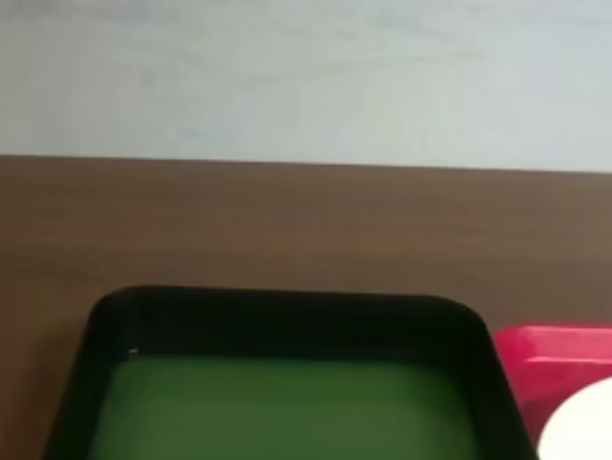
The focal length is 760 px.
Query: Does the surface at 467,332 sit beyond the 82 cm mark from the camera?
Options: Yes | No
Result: No
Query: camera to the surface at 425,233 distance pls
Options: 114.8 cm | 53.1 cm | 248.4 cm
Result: 53.1 cm
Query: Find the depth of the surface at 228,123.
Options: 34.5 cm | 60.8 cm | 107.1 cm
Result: 60.8 cm
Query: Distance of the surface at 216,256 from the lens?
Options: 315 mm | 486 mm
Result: 486 mm
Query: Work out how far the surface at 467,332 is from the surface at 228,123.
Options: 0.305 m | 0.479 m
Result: 0.305 m
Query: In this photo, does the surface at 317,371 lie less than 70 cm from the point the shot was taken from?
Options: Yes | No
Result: Yes
